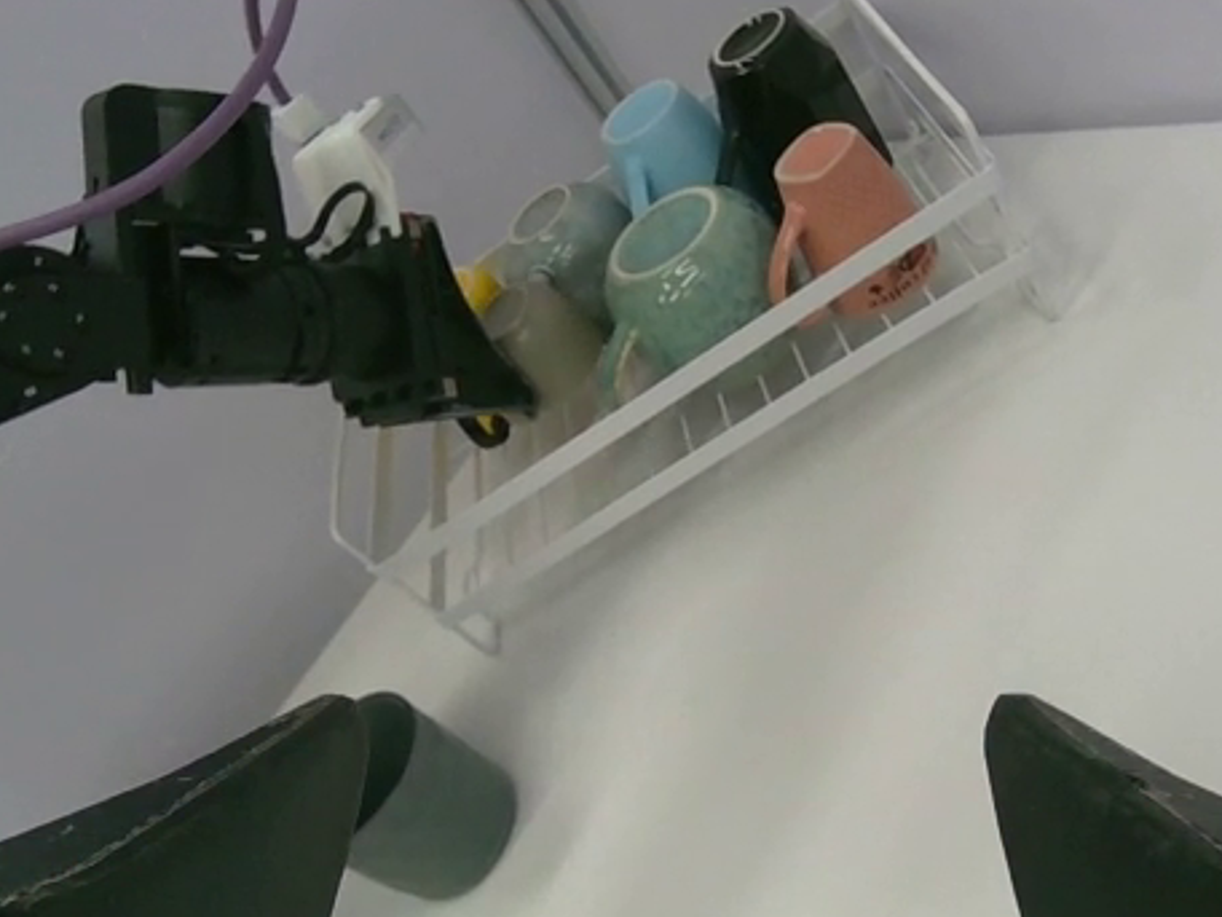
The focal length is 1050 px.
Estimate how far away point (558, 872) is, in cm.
54.4
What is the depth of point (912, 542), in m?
0.539
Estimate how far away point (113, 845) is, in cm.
9.0
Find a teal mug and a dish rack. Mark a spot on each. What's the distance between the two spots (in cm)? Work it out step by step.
Teal mug: at (660, 135), depth ≈ 63.2 cm
Dish rack: at (481, 518), depth ≈ 58.6 cm
Difference in the image plane ≈ 25.4 cm
Depth difference = 63.2 - 58.6 = 4.6 cm
Total distance = √(difference in the image plane² + depth difference²) = √(25.4² + 4.6²) = 25.8 cm
